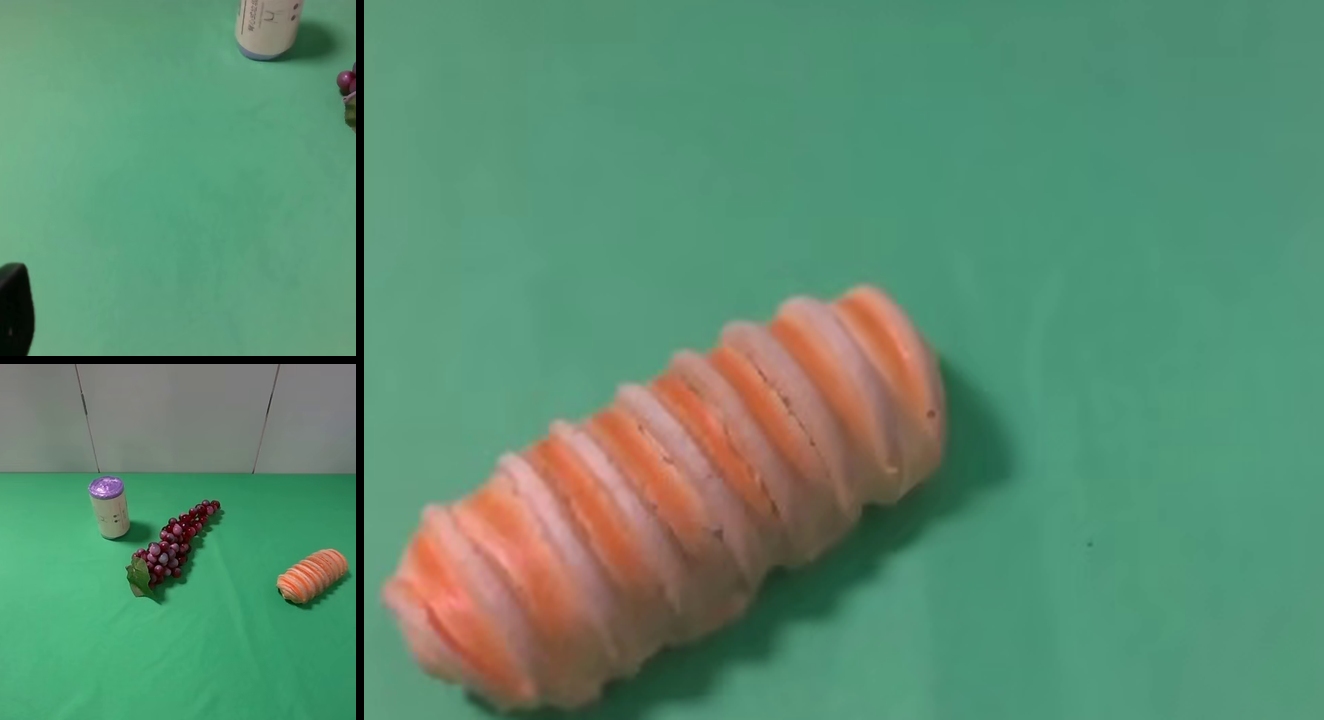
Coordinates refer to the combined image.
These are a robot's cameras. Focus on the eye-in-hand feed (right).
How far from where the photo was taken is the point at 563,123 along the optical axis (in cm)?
53.5

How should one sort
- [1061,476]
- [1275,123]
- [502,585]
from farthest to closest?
[1275,123] > [1061,476] > [502,585]

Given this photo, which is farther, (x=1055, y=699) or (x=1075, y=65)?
(x=1075, y=65)

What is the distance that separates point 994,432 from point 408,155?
8.48 inches

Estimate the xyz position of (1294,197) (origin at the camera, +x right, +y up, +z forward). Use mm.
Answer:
(134, 49, 497)

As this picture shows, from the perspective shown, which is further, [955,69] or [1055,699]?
[955,69]

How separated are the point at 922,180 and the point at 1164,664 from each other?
0.179 meters

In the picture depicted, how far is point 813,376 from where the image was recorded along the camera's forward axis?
1.321 feet

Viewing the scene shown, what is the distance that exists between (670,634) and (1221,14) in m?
0.297

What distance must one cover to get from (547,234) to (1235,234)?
205 mm

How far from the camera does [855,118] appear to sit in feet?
1.739

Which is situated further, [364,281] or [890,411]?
[364,281]

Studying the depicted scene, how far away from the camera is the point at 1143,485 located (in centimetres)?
43.1

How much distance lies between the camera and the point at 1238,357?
1.499 ft

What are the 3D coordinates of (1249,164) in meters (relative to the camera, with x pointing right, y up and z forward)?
(0.123, 0.060, 0.507)

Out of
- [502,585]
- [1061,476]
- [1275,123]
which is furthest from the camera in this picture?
[1275,123]

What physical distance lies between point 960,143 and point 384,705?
9.58 inches

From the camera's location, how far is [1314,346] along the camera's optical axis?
0.459m

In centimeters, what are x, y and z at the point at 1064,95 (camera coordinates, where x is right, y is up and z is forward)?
(7.1, 8.5, 53.2)

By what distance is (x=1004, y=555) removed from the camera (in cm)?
41.8

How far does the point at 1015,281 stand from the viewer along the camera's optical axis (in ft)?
1.575

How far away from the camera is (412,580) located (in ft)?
1.245

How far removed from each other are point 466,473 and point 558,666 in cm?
9.1
